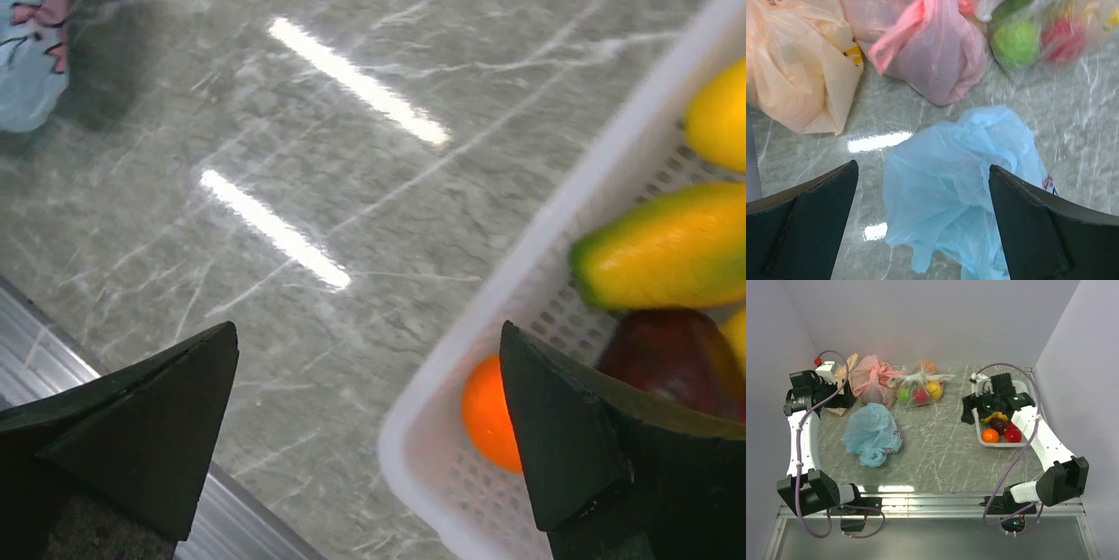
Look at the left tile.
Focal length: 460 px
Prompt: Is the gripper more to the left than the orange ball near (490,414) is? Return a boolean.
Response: true

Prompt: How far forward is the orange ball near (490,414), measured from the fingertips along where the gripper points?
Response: 2.7 cm

